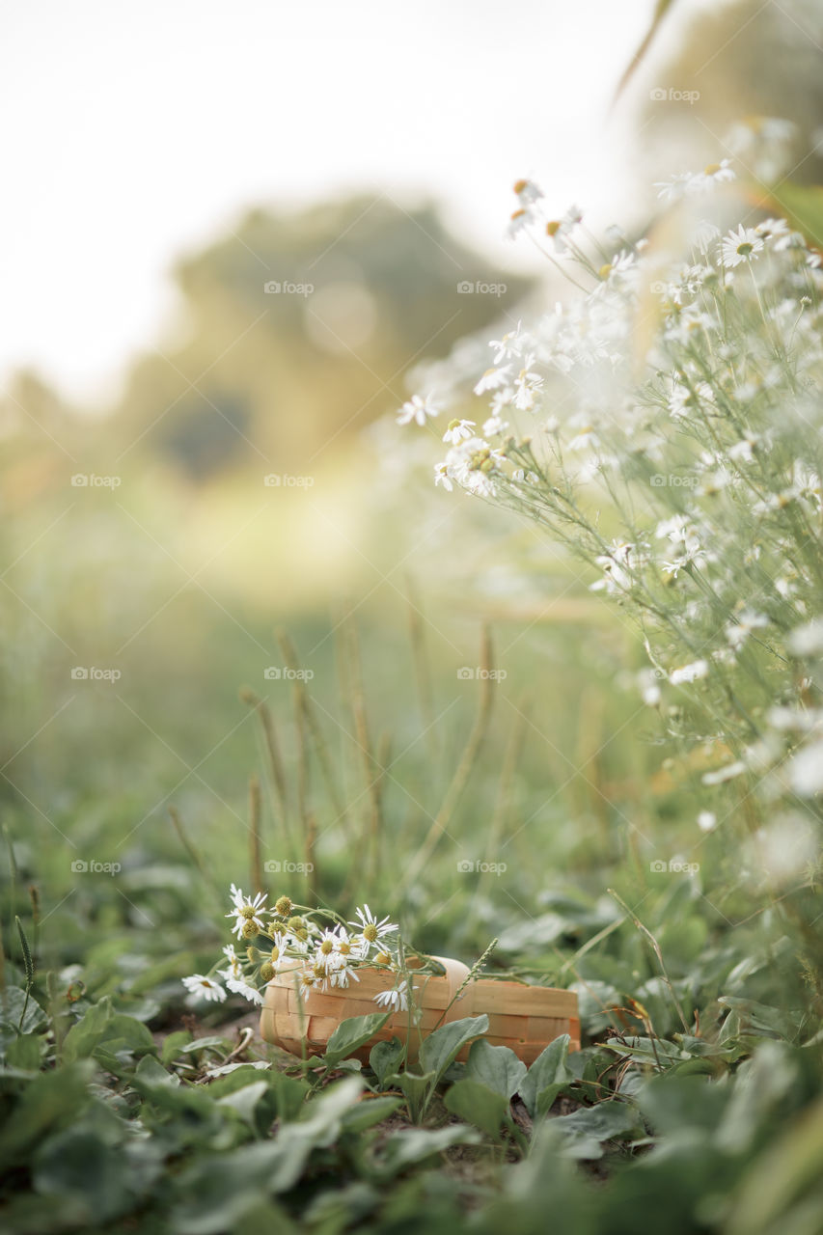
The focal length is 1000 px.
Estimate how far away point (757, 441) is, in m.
0.668
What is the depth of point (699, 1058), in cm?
68.2
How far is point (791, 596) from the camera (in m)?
0.708
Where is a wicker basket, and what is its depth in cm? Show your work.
Location: (432, 996)
Endpoints: (262, 1010), (576, 1013)
Size in pixels = sqrt((576 - 262)^2 + (1013 - 1010)^2) = 314 px
Physical size: about 22.6 cm
Depth = focal length * physical size / size in pixels = 1000 * 22.6 / 314 = 72.0 cm
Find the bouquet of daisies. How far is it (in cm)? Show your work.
Location: (304, 952)
Endpoints: (183, 979), (423, 967)
Size in pixels = sqrt((423 - 183)^2 + (979 - 967)^2) = 240 px
Physical size: about 16.5 cm
Depth = focal length * physical size / size in pixels = 1000 * 16.5 / 240 = 68.8 cm
